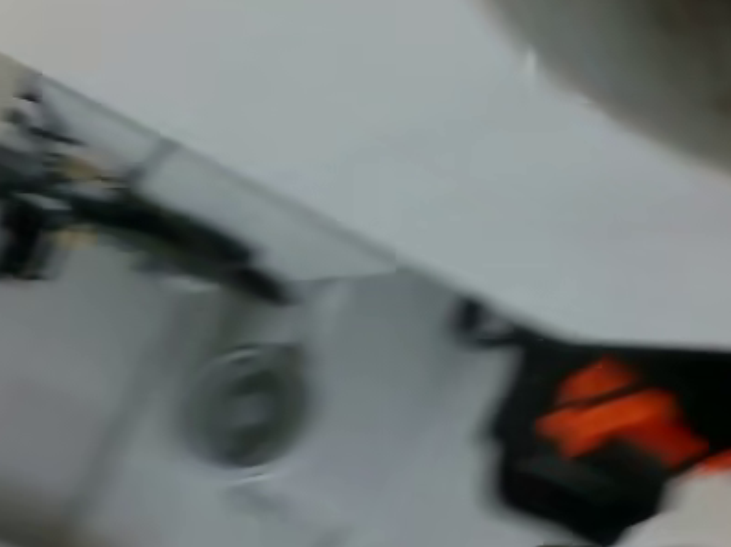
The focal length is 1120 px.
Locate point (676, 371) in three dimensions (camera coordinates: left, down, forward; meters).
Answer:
(-0.720, 0.228, 2.626)

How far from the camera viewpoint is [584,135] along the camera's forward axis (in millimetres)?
433

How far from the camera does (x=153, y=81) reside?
0.62 meters

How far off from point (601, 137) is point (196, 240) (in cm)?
139.9

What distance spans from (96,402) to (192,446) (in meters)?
0.32

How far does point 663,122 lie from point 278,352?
3.16 metres

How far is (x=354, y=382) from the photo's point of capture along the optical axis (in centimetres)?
340.3

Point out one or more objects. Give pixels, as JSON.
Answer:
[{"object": "cup", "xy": [669, 17]}]

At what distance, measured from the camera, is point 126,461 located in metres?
3.35

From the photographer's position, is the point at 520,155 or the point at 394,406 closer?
the point at 520,155

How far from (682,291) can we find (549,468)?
7.548 ft

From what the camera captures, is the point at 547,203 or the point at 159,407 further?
the point at 159,407

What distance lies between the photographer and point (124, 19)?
532 millimetres

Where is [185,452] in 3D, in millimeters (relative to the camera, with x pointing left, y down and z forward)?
(553, 548, 3397)

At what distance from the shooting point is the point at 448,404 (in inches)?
135.86

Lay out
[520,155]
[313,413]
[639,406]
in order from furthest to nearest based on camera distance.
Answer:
[313,413]
[639,406]
[520,155]

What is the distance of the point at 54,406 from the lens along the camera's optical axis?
330.1 cm

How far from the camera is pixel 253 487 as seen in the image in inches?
135.09
